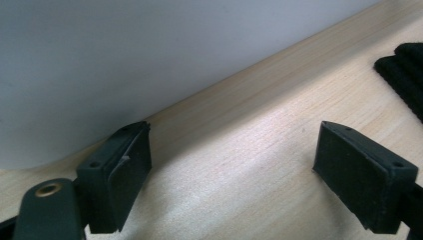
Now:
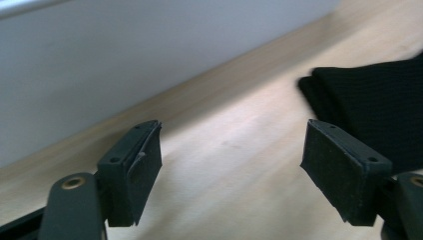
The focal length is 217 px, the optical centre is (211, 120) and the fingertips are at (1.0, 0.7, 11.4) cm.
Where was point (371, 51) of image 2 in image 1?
out of view
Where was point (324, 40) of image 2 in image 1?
[399, 19]
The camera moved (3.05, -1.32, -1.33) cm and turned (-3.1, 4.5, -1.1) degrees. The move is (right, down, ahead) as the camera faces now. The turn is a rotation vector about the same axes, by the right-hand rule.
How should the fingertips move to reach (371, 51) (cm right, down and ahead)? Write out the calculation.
Match in image 1: out of view, so can't triangulate
Depth ≈ 17.2 cm
Right of the camera = (x − centre x) × depth / focal length = (371 − 211) × 17.2 / 217 = 12.7 cm
Down from the camera = (y − centre y) × depth / focal length = (51 − 120) × 17.2 / 217 = -5.5 cm
From the fingertips = (right, down, depth) − fingertips = (12.7, -5.5, 17.2) − (1.0, 0.7, 11.4) = (11.7, -6.2, 5.8) cm
Between the fingers? no
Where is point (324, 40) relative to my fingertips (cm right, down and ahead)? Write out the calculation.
Match in image 1: (399, 19)
Lens distortion: small
With the camera's turn undone = (399, 19) rotated by (3.1, -4.5, 1.1) degrees = (377, 15)
Disparity in x = 377 − 324 = 53 px
Pixels from centre = 377 − 211 = 166 px
Depth = (focal length × move right − pixels from centre × move ahead) / disparity = (217 × 3.05 − 166 × (-1.33)) / 53 = (661.85 − (-220.78)) / 53 = 882.63 / 53 = 16.7 cm
Right of the camera = (x − centre x) × depth / focal length = (324 − 211) × 16.7 / 217 = 8.7 cm
Down from the camera = (y − centre y) × depth / focal length = (40 − 120) × 16.7 / 217 = -6.2 cm
From the fingertips = (right, down, depth) − fingertips = (8.7, -6.2, 16.7) − (1.0, 0.7, 11.4) = (7.7, -6.9, 5.3) cm
Between the fingers? no
